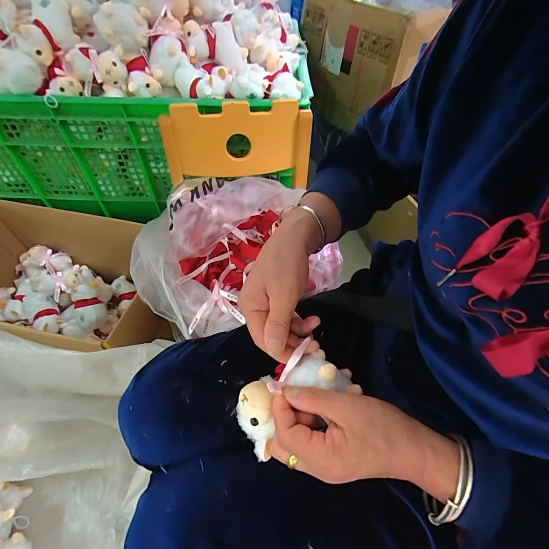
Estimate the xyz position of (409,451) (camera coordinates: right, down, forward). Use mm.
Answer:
(106, 139, 232)

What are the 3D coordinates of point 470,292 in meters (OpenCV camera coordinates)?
(0.148, 0.013, 0.223)

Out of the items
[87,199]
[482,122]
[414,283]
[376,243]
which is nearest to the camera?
[482,122]

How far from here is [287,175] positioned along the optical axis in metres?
0.70

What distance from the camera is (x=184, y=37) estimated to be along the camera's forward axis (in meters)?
0.58

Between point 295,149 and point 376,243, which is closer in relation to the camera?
point 376,243

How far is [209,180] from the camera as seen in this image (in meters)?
0.58

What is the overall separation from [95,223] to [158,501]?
2.096 feet

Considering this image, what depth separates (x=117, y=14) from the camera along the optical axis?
1.672ft

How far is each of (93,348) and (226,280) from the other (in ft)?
0.84

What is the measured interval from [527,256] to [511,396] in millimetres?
103

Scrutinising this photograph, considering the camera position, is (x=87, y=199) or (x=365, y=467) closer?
(x=365, y=467)

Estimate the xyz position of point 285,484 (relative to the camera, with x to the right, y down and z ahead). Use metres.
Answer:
(0.009, 0.177, 0.250)

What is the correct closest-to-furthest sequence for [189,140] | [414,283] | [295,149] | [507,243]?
[507,243]
[414,283]
[189,140]
[295,149]

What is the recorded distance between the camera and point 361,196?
0.35 m

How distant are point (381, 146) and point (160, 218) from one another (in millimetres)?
464

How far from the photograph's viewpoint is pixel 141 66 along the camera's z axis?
572 millimetres

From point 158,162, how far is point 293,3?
105.2 centimetres

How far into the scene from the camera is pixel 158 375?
0.29 m

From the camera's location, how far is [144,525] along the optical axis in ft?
0.79

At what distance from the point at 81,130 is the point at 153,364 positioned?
0.55 meters

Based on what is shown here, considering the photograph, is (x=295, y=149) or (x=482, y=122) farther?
(x=295, y=149)

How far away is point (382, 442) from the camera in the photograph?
234 mm
